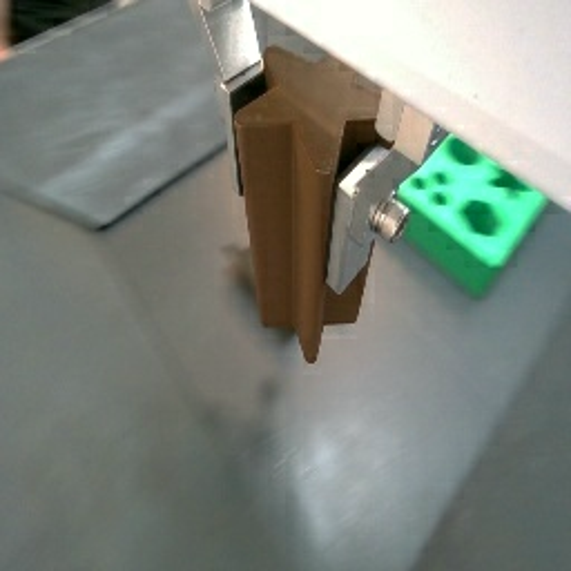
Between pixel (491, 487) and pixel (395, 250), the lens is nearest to pixel (491, 487).
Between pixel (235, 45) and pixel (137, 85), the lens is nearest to pixel (235, 45).
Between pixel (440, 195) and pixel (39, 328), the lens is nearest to pixel (39, 328).
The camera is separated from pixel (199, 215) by 52.9 centimetres.
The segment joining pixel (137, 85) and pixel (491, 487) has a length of 60.2 centimetres.
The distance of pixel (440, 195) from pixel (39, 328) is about 48.1 centimetres.
